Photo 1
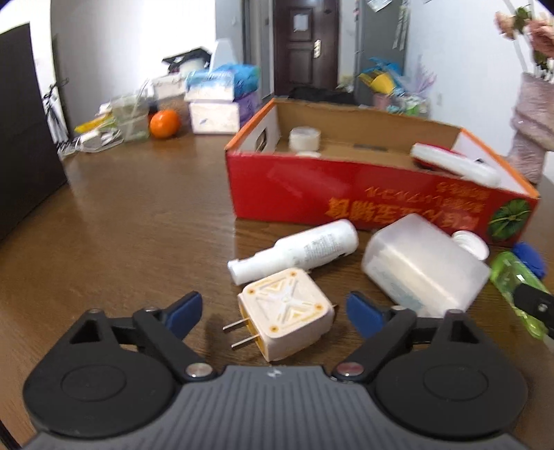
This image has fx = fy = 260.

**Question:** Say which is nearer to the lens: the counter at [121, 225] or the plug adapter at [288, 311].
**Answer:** plug adapter

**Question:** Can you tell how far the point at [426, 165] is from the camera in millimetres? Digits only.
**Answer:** 339

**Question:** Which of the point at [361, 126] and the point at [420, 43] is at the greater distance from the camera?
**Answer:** point at [420, 43]

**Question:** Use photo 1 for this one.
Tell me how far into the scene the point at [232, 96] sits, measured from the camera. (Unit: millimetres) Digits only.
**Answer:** 402

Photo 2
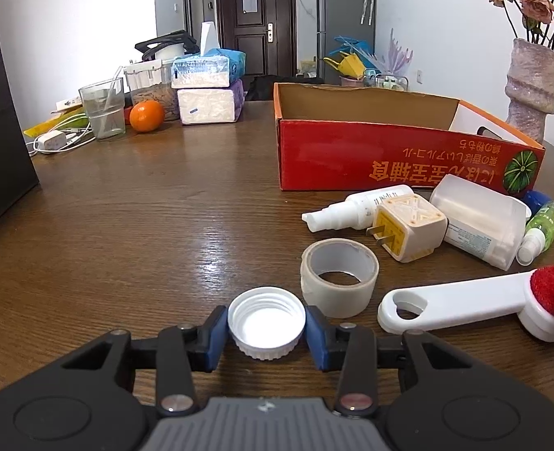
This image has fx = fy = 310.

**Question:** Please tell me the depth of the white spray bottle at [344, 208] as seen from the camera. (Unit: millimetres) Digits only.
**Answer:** 227

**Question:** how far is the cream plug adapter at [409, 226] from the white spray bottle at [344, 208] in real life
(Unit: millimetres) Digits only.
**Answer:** 53

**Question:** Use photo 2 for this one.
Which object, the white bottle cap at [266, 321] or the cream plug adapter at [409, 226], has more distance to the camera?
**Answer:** cream plug adapter

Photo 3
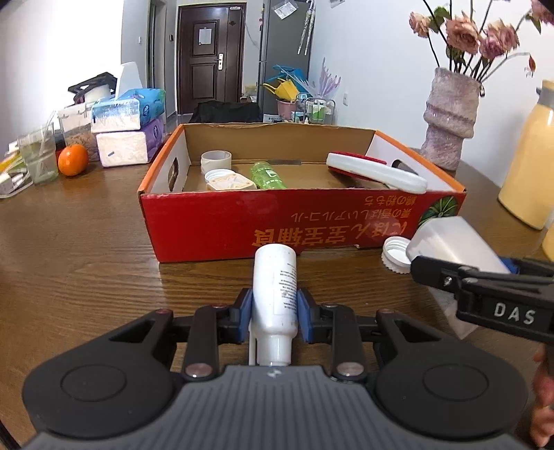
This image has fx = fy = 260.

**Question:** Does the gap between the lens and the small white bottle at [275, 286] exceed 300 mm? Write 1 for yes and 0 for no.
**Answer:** 0

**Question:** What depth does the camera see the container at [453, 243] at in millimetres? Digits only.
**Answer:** 147

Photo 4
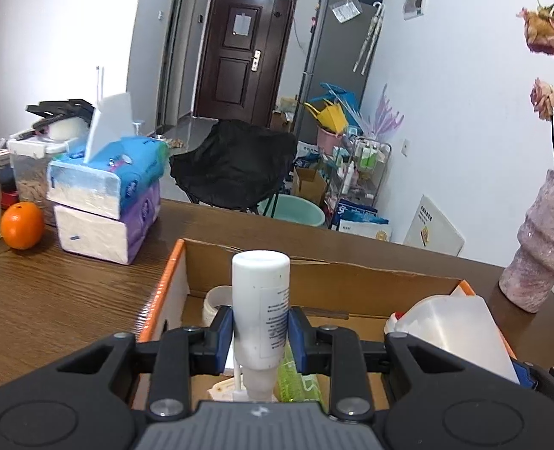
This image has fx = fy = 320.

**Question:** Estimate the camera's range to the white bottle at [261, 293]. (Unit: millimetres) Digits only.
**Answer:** 128

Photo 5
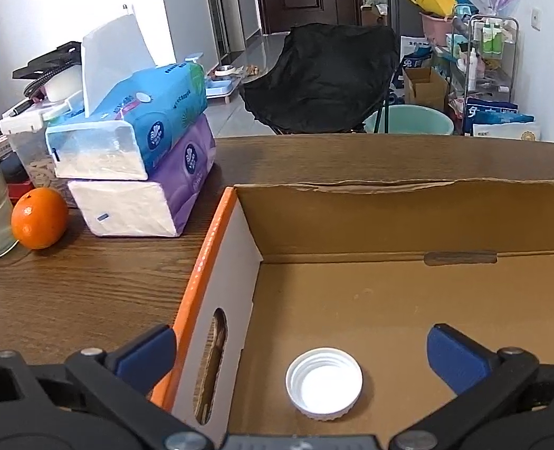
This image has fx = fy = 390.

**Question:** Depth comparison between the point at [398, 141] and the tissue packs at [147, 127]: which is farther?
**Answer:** point at [398, 141]

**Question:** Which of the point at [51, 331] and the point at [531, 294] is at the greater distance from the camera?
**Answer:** point at [51, 331]

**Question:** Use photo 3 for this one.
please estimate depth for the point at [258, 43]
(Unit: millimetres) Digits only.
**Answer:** 3552

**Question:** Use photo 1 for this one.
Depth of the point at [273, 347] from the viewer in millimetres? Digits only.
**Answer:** 118

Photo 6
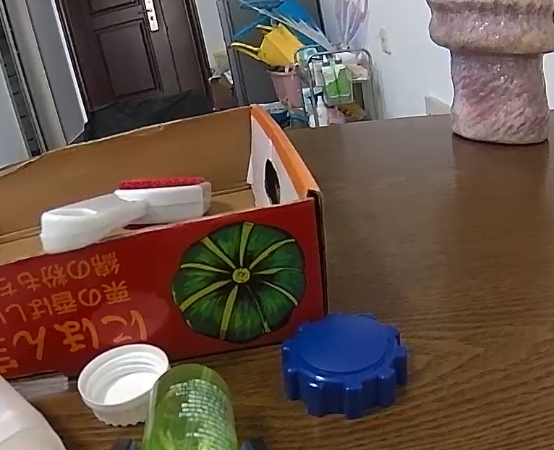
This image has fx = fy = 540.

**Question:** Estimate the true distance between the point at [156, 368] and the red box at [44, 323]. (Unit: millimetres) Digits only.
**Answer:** 57

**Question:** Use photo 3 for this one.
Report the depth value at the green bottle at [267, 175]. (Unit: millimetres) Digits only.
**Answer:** 297

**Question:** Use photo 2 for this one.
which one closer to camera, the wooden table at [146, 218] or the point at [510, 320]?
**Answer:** point at [510, 320]

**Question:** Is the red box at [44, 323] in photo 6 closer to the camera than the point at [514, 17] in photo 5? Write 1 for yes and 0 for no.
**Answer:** 1

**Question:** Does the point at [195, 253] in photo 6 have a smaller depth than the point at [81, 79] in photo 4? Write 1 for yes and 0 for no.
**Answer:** 1

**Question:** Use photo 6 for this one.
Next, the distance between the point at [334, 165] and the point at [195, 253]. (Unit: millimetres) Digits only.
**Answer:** 289

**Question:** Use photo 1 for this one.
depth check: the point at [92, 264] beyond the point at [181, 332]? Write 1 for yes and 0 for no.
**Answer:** 1

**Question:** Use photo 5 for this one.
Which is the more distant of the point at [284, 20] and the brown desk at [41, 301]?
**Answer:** point at [284, 20]

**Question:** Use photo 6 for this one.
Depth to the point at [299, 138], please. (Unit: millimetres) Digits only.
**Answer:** 595

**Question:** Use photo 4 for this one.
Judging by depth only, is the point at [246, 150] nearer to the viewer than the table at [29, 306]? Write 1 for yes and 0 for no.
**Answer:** 0

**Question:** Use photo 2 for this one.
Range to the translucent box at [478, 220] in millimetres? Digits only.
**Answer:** 197

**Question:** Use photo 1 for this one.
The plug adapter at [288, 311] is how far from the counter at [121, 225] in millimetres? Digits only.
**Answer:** 219

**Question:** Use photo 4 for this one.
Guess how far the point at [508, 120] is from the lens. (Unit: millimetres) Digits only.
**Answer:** 867

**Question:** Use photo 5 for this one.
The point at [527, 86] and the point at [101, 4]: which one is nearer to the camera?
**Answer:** point at [527, 86]

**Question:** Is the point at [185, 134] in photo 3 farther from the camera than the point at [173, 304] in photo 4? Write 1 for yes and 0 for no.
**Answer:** 1

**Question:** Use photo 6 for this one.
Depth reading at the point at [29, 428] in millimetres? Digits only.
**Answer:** 159

